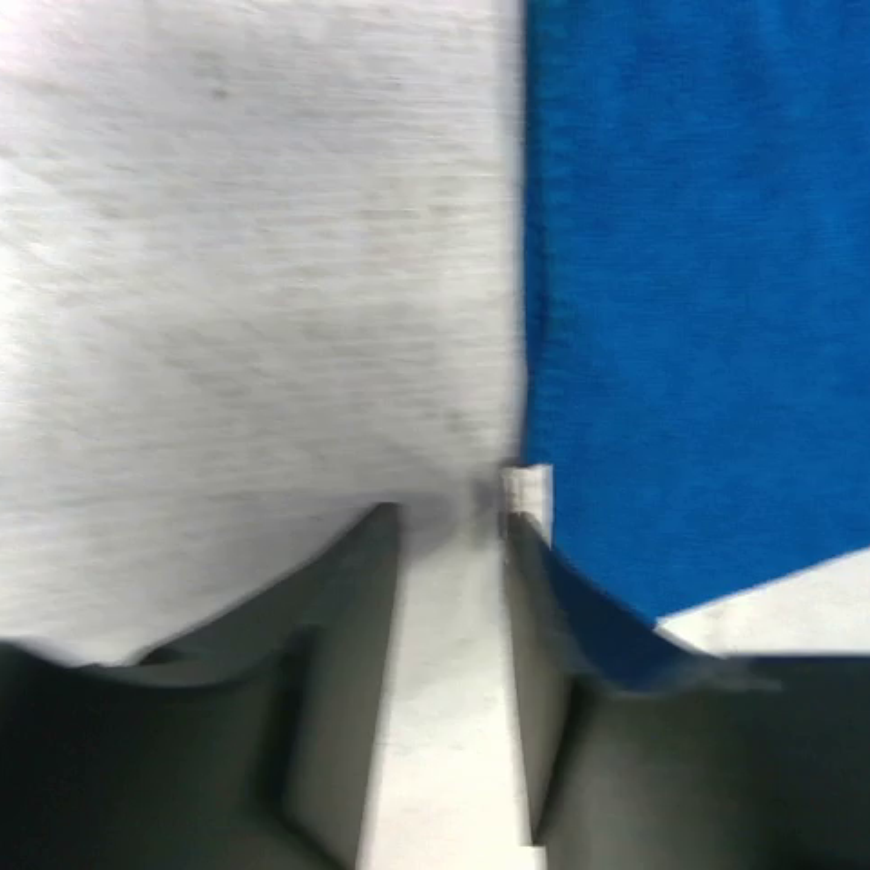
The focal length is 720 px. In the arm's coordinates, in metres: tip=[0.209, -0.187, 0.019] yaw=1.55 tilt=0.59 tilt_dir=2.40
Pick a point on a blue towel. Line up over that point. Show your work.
Blue towel: pixel (792, 198)
Going straight down, the gripper lands at: (435, 506)
Gap right in the picture ≈ 0.081 m
Gap up in the picture ≈ 0.062 m
Picture right, in the arm's axes = (cos(yaw), sin(yaw)) = (cos(1.55), sin(1.55)) = (0.021, 1.000)
Picture up, in the arm's axes = (-sin(yaw), cos(yaw)) = (-1.000, 0.021)
Move = gap right × picture right + gap up × picture up = 0.081 × (0.021, 1.000) + 0.062 × (-1.000, 0.021) = (-0.060, 0.082) m
Target = tip + move = (0.209, -0.187) + (-0.060, 0.082) = (0.149, -0.105) m
Distance to move = √((-0.060)² + 0.082²) = 0.102 m
Lined up to begin with (within 0.02 m)? 0.102 ≥ 0.02, so no
